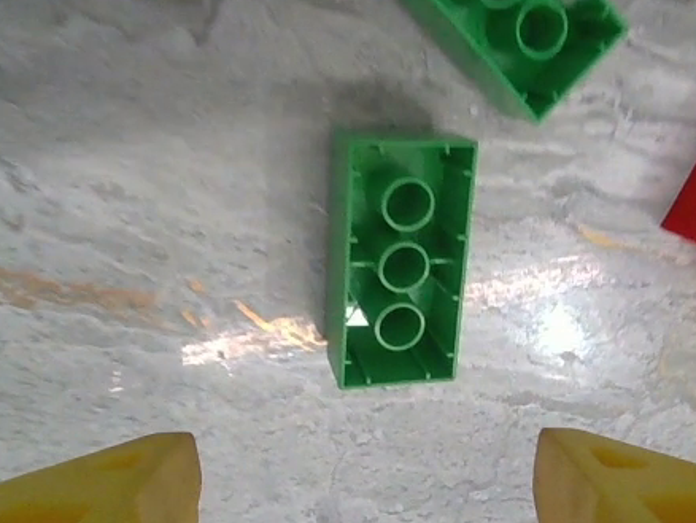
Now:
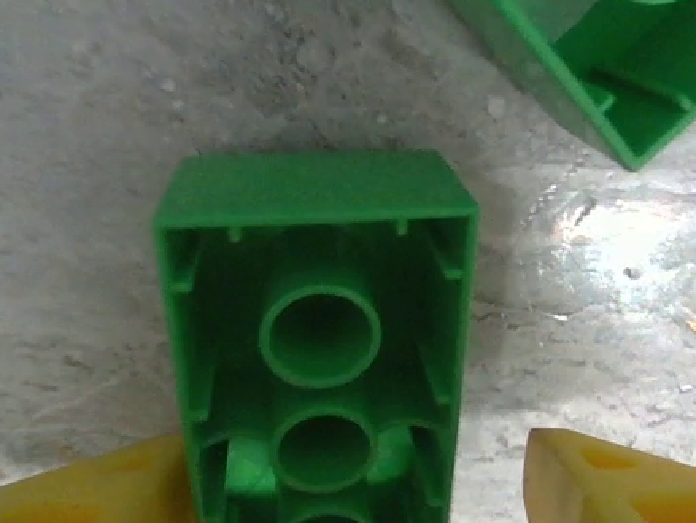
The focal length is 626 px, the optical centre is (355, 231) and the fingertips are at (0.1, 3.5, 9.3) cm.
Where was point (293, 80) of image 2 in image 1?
[381, 97]
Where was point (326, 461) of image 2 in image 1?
[405, 279]
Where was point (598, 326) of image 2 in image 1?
[530, 230]
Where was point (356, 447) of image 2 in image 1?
[419, 272]
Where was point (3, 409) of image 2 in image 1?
[217, 281]
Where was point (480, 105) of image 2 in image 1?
[467, 110]
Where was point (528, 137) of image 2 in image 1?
[489, 125]
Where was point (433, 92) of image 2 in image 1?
[445, 104]
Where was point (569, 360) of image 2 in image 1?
[517, 250]
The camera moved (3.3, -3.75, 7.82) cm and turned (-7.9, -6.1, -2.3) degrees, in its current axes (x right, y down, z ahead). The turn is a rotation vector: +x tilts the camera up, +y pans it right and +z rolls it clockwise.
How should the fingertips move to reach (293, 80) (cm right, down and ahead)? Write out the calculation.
In image 1: (381, 97)
Lens distortion: small
With the camera's turn undone = (381, 97) rotated by (7.9, 6.1, 2.3) degrees = (458, 4)
Shift in x = 458 - 293 = 165 px
Pixels from centre = 458 - 355 = 103 px
Depth = (focal length * move right - pixels from centre * move ahead) / shift = (626 * 3.3 - 103 * 7.82) / 165 = (2065.8 - 805.46) / 165 = 1260.34 / 165 = 7.6 cm
Right of the camera = (x - centre x) * depth / focal length = (293 - 355) * 7.6 / 626 = -0.8 cm
Down from the camera = (y - centre y) * depth / focal length = (80 - 231) * 7.6 / 626 = -1.8 cm
From the fingertips = (right, down, depth) - fingertips = (-0.8, -1.8, 7.6) - (0.1, 3.5, 9.3) = (-0.9, -5.3, -1.7) cm
Between the fingers? no
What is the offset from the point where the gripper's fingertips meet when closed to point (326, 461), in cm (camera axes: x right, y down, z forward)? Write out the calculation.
In image 1: (405, 279)
Lens distortion: small
With the camera's turn undone = (405, 279) rotated by (7.9, 6.1, 2.3) degrees = (473, 196)
Shift in y = 196 - 461 = -265 px
Pixels from centre = 196 - 231 = -35 px
Depth = (focal length * move down - pixels from centre * move ahead) / shift = (626 * (-3.75) - (-35) * 7.82) / (-265) = (-2347.5 - (-273.7)) / (-265) = -2073.8 / (-265) = 7.8 cm
Right of the camera = (x - centre x) * depth / focal length = (326 - 355) * 7.8 / 626 = -0.4 cm
Down from the camera = (y - centre y) * depth / focal length = (461 - 231) * 7.8 / 626 = 2.9 cm
From the fingertips = (right, down, depth) - fingertips = (-0.4, 2.9, 7.8) - (0.1, 3.5, 9.3) = (-0.5, -0.6, -1.5) cm
Between the fingers? maybe
